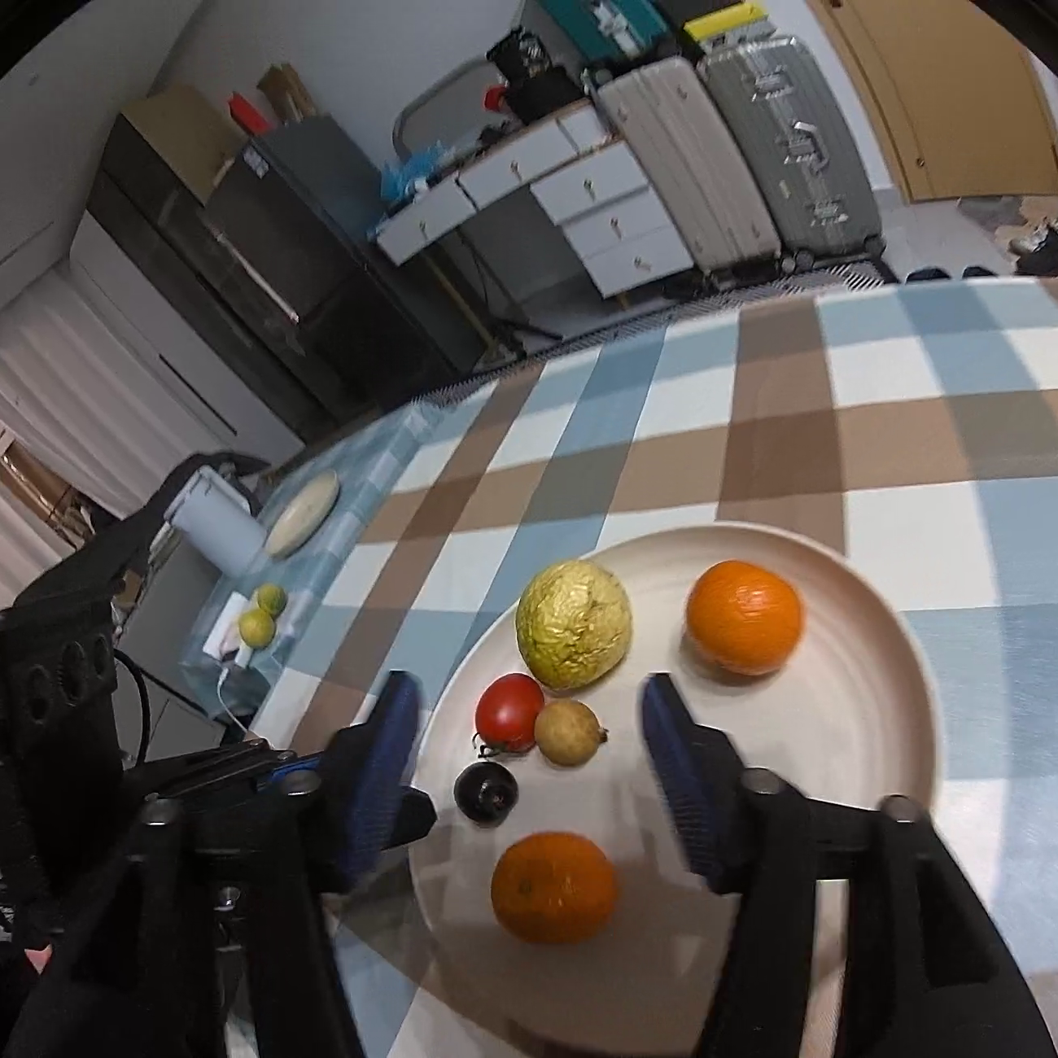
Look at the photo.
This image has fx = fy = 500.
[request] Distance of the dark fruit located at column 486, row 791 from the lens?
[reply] 18.6 cm.
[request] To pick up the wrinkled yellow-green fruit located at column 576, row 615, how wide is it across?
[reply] 4.8 cm.
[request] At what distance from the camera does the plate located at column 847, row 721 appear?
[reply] 14.0 cm.
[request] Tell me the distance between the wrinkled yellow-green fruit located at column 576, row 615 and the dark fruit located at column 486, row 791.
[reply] 8.0 cm.
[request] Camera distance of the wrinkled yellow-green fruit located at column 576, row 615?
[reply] 18.8 cm.
